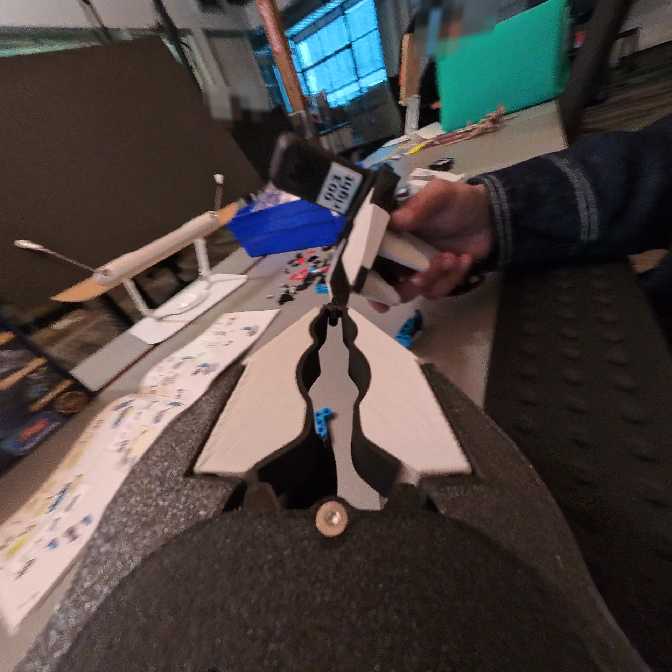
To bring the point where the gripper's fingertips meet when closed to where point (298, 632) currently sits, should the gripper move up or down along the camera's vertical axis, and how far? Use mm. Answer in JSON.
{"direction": "down", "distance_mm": 56}

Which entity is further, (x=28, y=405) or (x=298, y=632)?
(x=28, y=405)

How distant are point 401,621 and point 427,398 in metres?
0.050

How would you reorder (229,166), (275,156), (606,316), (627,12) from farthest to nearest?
(627,12) > (229,166) > (275,156) > (606,316)

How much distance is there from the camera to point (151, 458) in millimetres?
66

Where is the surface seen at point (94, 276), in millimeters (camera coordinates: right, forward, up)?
(-339, 396, 84)

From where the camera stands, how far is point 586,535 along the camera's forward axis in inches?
4.89

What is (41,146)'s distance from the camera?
384 mm

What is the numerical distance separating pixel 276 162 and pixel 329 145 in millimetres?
4435

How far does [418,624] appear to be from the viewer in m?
0.040

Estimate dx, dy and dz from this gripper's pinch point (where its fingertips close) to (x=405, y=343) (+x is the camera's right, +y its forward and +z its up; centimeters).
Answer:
(6.4, 10.6, -2.1)

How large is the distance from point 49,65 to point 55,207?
210mm

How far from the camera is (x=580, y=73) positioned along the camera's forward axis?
73.7 cm

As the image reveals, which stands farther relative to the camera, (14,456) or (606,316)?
(14,456)

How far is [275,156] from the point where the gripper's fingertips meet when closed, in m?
0.178

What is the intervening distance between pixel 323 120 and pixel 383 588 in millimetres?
4563

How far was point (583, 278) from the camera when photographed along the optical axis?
24.5cm

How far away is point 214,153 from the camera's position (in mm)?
523

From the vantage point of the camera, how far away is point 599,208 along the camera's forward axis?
23.0cm

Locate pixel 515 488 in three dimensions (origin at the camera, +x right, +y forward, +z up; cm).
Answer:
(3.8, 6.0, -3.3)

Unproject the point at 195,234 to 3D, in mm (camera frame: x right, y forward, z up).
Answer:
(-240, 483, 174)

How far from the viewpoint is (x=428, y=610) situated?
0.135 feet

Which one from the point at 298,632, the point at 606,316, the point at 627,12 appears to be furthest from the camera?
the point at 627,12

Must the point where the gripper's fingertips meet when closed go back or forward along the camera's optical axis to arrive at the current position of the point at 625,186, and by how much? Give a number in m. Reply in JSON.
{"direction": "forward", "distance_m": 0.069}

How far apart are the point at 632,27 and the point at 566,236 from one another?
6612 millimetres

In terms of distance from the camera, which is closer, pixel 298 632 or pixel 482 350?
pixel 298 632

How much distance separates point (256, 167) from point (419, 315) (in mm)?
1352
